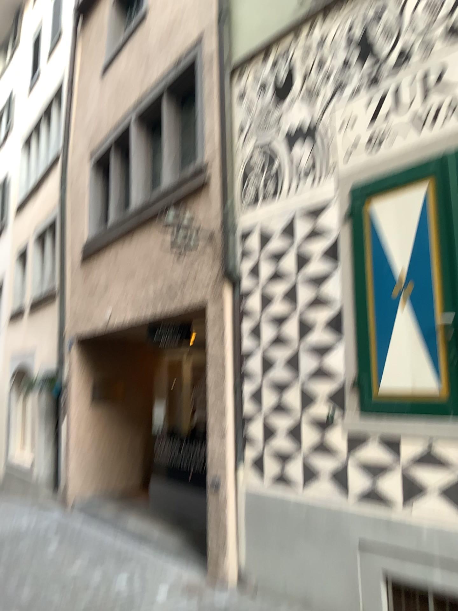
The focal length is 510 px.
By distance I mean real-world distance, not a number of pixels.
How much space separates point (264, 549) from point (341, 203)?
106 inches

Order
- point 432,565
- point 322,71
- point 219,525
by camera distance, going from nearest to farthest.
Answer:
point 432,565 < point 322,71 < point 219,525

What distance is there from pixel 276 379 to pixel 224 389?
24.1 inches

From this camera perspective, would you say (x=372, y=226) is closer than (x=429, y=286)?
No

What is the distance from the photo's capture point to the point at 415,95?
3.36 m

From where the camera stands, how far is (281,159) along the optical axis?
4.22m

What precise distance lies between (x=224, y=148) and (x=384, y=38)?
5.58ft

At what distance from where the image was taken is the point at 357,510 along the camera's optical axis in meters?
3.34

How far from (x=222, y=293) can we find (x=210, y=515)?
1947 millimetres

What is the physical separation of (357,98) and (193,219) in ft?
6.29

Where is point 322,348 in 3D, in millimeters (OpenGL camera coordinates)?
(676, -328, -3752)

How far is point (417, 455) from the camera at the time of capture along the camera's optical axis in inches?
122

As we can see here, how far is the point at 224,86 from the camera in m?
4.82

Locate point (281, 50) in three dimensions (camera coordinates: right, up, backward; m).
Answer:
(0.43, 2.13, -4.29)

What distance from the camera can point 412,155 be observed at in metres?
3.36

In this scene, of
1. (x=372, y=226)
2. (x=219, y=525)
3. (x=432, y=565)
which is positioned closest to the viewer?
(x=432, y=565)

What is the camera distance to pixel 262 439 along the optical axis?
4.10 m

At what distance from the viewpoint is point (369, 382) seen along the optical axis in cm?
341

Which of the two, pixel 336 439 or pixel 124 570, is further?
pixel 124 570

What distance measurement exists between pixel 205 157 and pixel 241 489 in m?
3.04

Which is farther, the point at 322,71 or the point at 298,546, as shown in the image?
the point at 322,71

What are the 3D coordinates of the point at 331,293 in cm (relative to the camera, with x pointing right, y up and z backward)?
(74, 7, -373)

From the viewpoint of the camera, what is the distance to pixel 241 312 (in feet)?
14.4
